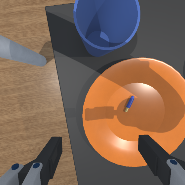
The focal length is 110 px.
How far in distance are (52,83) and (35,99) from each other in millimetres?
202

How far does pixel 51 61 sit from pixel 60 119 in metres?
0.499

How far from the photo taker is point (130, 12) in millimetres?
142

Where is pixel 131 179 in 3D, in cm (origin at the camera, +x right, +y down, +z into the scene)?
(9.7, 21.5, 28.4)

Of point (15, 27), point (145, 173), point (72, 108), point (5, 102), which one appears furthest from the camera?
point (5, 102)

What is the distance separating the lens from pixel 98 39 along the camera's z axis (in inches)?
9.14

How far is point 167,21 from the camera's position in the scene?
23.8 centimetres

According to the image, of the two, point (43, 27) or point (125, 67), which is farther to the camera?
point (43, 27)

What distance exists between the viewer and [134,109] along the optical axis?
256 mm

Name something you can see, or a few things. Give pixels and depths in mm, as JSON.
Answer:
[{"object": "plug", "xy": [129, 103], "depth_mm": 245}, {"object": "plate", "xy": [144, 114], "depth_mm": 259}, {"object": "cup", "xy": [106, 24], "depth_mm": 201}]

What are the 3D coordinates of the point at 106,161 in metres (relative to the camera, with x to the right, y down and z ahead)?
(0.033, 0.166, 0.274)

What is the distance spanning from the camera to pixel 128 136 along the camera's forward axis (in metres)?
0.264

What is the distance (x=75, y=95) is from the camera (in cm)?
24.9

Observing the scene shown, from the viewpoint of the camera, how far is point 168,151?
25.6 cm

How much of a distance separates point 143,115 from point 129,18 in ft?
0.645

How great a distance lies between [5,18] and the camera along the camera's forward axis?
87.5cm

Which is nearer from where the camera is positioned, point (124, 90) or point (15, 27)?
point (124, 90)

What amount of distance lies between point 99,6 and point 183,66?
22.0cm
